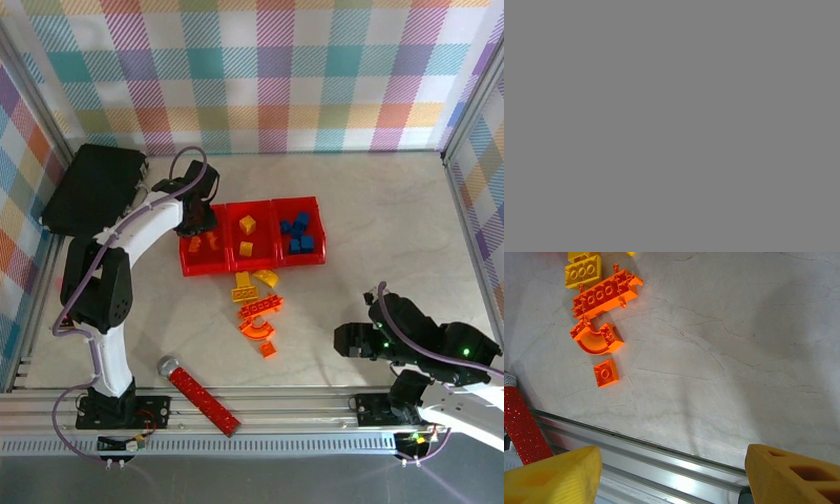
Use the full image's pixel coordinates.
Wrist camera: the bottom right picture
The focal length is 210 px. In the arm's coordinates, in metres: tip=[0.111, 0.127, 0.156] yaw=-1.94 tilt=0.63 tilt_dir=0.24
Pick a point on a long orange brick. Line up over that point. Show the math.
Long orange brick: pixel (605, 293)
Spot straight below the gripper: (724, 414)
Error right in the image ~ -0.150 m
Error up in the image ~ 0.160 m
Image right, in the arm's axes = (cos(yaw), sin(yaw)) = (cos(-1.94), sin(-1.94)) = (-0.361, -0.933)
Image up, in the arm's axes = (-sin(yaw), cos(yaw)) = (0.933, -0.361)
Move = error right * image right + error up * image up = -0.150 * (-0.361, -0.933) + 0.160 * (0.933, -0.361) = (0.203, 0.082) m
Target = tip + move = (0.111, 0.127) + (0.203, 0.082) = (0.314, 0.209) m
Length of the move = sqrt(0.203**2 + 0.082**2) = 0.219 m
Lined up before moving (within 0.02 m)? 0.219 >= 0.02, so no
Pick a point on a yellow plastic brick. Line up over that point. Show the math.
Yellow plastic brick: pixel (583, 271)
Spot straight below the gripper: (724, 414)
Error right in the image ~ -0.190 m
Error up in the image ~ 0.201 m
Image right, in the arm's axes = (cos(yaw), sin(yaw)) = (cos(-1.94), sin(-1.94)) = (-0.361, -0.933)
Image up, in the arm's axes = (-sin(yaw), cos(yaw)) = (0.933, -0.361)
Move = error right * image right + error up * image up = -0.190 * (-0.361, -0.933) + 0.201 * (0.933, -0.361) = (0.256, 0.105) m
Target = tip + move = (0.111, 0.127) + (0.256, 0.105) = (0.367, 0.232) m
Length of the move = sqrt(0.256**2 + 0.105**2) = 0.277 m
Lined up before moving (within 0.02 m)? 0.277 >= 0.02, so no
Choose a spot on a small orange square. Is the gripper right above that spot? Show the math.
Small orange square: pixel (606, 372)
Spot straight below the gripper: (724, 414)
Error right in the image ~ -0.158 m
Error up in the image ~ 0.054 m
Image right, in the arm's axes = (cos(yaw), sin(yaw)) = (cos(-1.94), sin(-1.94)) = (-0.361, -0.933)
Image up, in the arm's axes = (-sin(yaw), cos(yaw)) = (0.933, -0.361)
Move = error right * image right + error up * image up = -0.158 * (-0.361, -0.933) + 0.054 * (0.933, -0.361) = (0.107, 0.128) m
Target = tip + move = (0.111, 0.127) + (0.107, 0.128) = (0.218, 0.255) m
Length of the move = sqrt(0.107**2 + 0.128**2) = 0.167 m
Lined up (within 0.02 m)? 0.167 >= 0.02, so no
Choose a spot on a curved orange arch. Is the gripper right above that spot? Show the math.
Curved orange arch: pixel (594, 340)
Spot straight below the gripper: (724, 414)
Error right in the image ~ -0.177 m
Error up in the image ~ 0.101 m
Image right, in the arm's axes = (cos(yaw), sin(yaw)) = (cos(-1.94), sin(-1.94)) = (-0.361, -0.933)
Image up, in the arm's axes = (-sin(yaw), cos(yaw)) = (0.933, -0.361)
Move = error right * image right + error up * image up = -0.177 * (-0.361, -0.933) + 0.101 * (0.933, -0.361) = (0.158, 0.129) m
Target = tip + move = (0.111, 0.127) + (0.158, 0.129) = (0.269, 0.256) m
Length of the move = sqrt(0.158**2 + 0.129**2) = 0.204 m
Lined up (within 0.02 m)? 0.204 >= 0.02, so no
